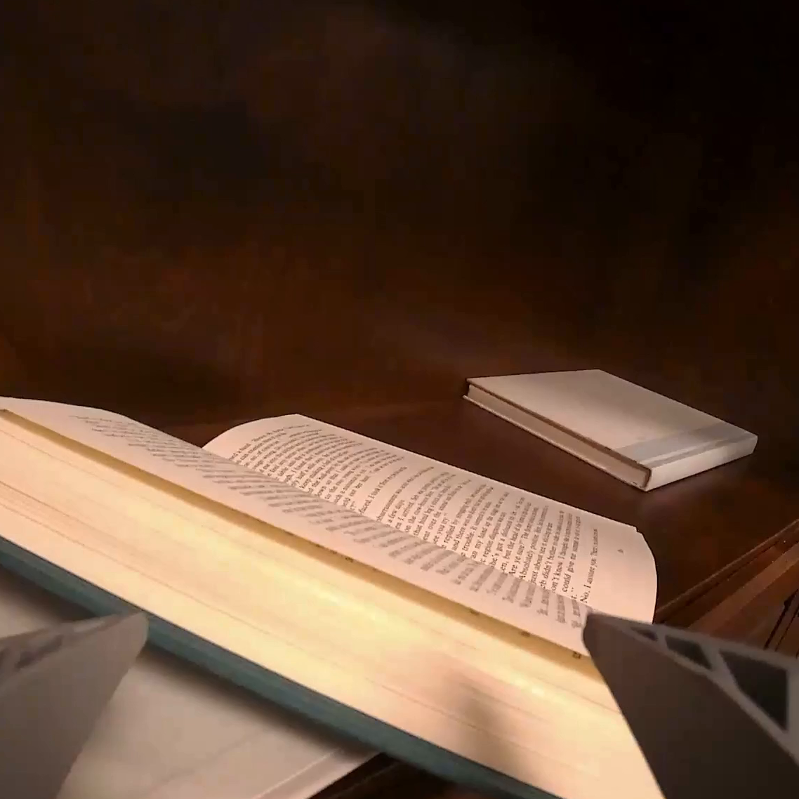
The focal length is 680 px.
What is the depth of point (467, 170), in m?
0.531
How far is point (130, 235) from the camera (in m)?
0.384
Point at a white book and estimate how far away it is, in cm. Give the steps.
Location: (647, 439)
Edge pixels: (495, 376), (712, 467)
Apparent size = √((712 - 495)² + (467 - 376)²) = 235 px
Actual size ≈ 21.0 cm
Depth = focal length × actual size / apparent size = 680 × 21.0 / 235 = 60.8 cm
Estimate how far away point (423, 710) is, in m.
0.150
